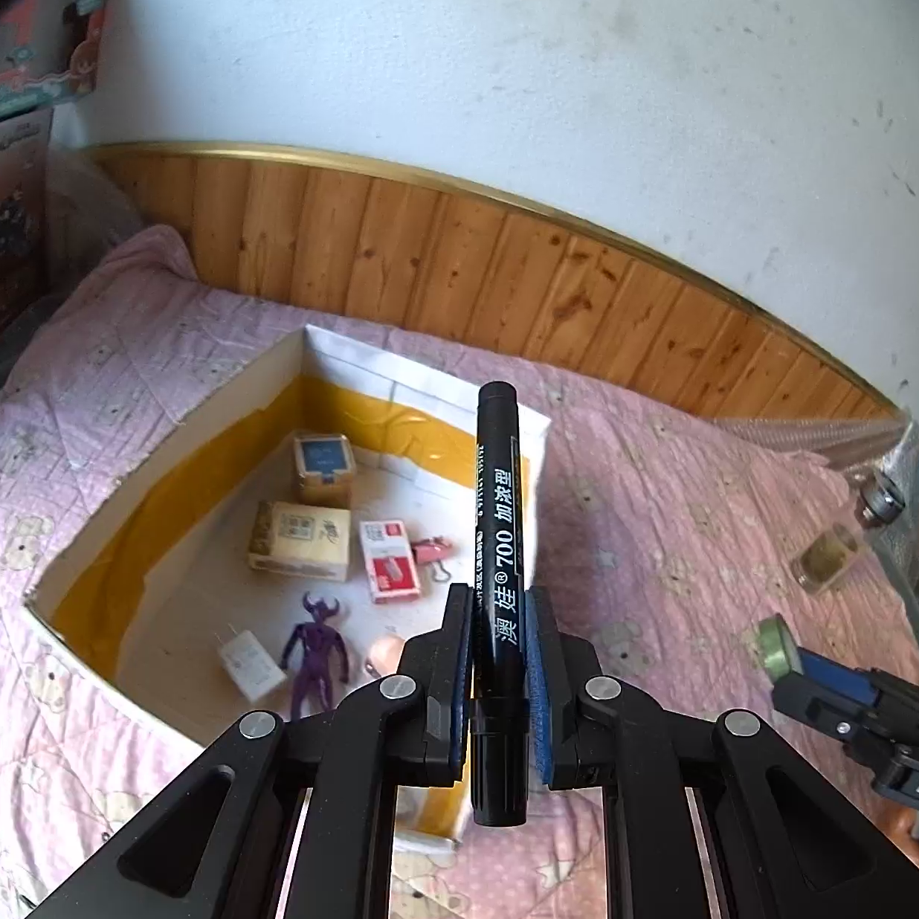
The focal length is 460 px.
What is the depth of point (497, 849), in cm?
22.0
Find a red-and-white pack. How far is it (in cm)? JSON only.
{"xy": [390, 565], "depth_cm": 33.7}
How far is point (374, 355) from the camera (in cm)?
34.7
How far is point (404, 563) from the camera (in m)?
0.341
